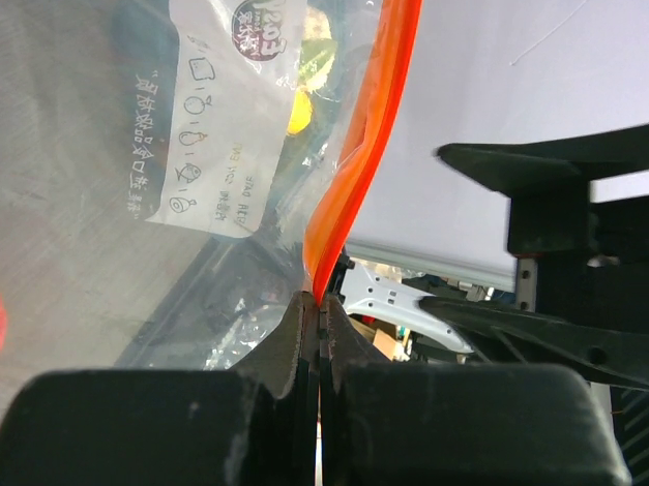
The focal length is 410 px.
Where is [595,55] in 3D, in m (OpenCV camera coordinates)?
(0.359, -0.249, 0.532)

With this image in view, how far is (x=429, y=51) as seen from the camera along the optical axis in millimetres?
591

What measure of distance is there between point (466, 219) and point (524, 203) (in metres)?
0.549

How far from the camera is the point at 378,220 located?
2.845 feet

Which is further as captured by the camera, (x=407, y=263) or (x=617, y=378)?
(x=407, y=263)

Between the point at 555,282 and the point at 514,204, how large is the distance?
0.192 ft

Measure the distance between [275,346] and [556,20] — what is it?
61.4cm

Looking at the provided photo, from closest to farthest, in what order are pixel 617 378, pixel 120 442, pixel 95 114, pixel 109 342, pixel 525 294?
pixel 120 442 < pixel 617 378 < pixel 525 294 < pixel 95 114 < pixel 109 342

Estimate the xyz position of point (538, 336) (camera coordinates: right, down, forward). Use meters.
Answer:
(0.100, 0.044, 0.188)

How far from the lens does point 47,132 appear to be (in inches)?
10.98

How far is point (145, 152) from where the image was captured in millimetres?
363

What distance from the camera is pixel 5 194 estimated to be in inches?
10.30

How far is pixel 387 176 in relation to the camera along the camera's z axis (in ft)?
2.552

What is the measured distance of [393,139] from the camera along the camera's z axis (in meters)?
0.717

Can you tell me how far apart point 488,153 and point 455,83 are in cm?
45.1

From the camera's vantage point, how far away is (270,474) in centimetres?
4.7

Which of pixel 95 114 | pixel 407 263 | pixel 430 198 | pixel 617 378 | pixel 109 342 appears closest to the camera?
pixel 617 378

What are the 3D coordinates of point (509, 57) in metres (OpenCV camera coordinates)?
(0.260, -0.261, 0.565)

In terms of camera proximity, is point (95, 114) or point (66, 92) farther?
point (95, 114)

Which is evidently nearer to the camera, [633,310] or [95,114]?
[633,310]

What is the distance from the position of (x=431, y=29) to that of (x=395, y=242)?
0.442m

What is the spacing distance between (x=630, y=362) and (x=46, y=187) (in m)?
0.361

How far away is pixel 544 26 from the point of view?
1.728 feet
